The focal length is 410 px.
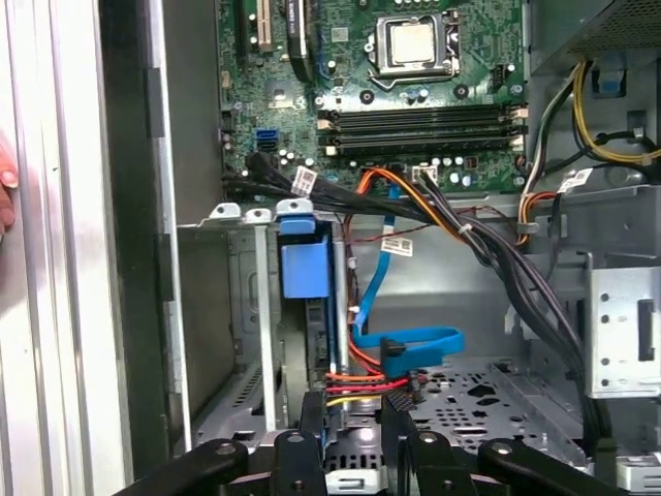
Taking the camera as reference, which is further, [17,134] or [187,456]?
[17,134]

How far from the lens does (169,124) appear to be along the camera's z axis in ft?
0.624

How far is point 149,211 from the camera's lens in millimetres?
186

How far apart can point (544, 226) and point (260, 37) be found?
0.853 ft

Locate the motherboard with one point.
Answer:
(413, 93)

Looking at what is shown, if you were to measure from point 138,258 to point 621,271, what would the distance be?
22.1 cm

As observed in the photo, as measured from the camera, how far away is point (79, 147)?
1.204 ft

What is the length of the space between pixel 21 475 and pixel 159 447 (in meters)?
0.314

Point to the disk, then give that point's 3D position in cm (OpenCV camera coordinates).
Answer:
(307, 268), at (-1.0, 0.7, 20.0)

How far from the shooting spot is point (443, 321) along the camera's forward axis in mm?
354

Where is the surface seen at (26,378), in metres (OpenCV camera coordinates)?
(-0.286, 0.118, 0.383)

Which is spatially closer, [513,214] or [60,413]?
[513,214]

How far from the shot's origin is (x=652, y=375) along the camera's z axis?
18.8 centimetres

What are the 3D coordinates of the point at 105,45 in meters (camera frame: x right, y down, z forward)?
(-0.100, -0.094, 0.182)

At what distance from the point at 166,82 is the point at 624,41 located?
0.301m

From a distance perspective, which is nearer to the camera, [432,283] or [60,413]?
[432,283]

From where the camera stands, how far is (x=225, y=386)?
0.308 meters

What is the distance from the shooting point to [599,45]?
283 millimetres

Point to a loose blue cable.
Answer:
[413, 344]

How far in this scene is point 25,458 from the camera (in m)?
0.386
